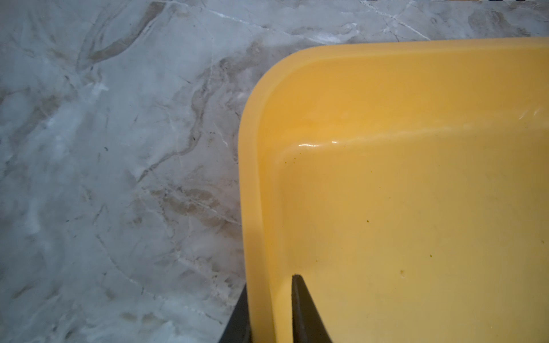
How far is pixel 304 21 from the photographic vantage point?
7.54 inches

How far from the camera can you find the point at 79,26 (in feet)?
0.54

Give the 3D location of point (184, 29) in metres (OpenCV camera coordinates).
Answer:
(-0.079, -0.127, 0.175)

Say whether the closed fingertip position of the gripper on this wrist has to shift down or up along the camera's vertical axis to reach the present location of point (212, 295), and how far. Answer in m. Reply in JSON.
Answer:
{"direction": "down", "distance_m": 0.023}

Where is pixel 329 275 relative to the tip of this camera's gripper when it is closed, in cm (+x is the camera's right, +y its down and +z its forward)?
(4.1, 1.3, 4.0)

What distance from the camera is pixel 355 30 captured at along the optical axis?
196 mm

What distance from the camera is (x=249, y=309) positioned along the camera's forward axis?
0.07m

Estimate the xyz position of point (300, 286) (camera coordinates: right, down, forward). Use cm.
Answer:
(1.3, 4.4, 8.4)

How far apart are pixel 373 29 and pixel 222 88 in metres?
0.17

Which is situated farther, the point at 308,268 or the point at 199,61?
the point at 199,61

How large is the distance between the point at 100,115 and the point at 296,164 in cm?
15.6

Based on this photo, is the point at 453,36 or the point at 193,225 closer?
the point at 193,225

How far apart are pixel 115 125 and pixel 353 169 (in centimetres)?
18.8

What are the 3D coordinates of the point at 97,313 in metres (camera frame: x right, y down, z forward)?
(-0.109, 0.079, 0.120)

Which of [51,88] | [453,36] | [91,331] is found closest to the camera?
[91,331]

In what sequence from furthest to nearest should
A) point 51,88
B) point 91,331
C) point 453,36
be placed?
point 453,36
point 51,88
point 91,331

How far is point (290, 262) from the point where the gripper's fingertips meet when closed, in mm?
43

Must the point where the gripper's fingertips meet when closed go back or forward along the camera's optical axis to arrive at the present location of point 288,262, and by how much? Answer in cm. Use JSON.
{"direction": "forward", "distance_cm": 4.1}

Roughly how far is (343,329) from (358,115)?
141mm

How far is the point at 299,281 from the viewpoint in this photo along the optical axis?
8.8 centimetres

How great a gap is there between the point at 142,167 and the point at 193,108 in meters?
0.06

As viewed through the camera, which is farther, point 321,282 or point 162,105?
point 162,105

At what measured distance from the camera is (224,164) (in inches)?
5.90

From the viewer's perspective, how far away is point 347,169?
15.2 centimetres

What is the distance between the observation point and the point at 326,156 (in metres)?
0.15

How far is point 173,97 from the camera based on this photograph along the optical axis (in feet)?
0.52

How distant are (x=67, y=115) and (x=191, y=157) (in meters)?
0.10
